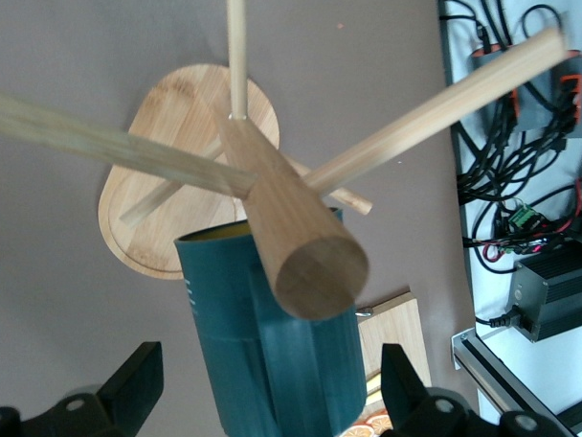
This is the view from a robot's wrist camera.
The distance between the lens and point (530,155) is 0.44 metres.
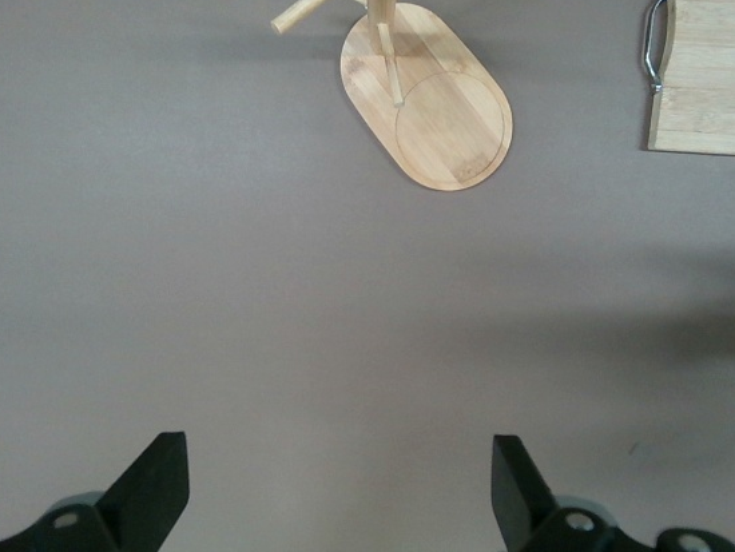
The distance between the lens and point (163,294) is 0.61 metres.
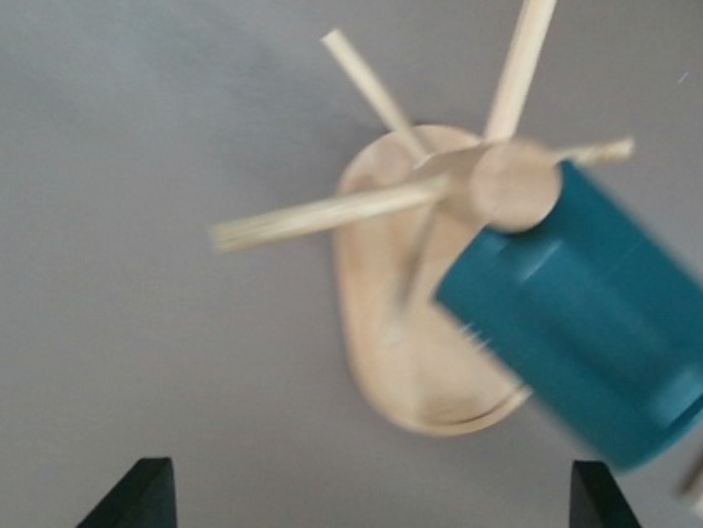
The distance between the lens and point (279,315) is 0.48 metres.
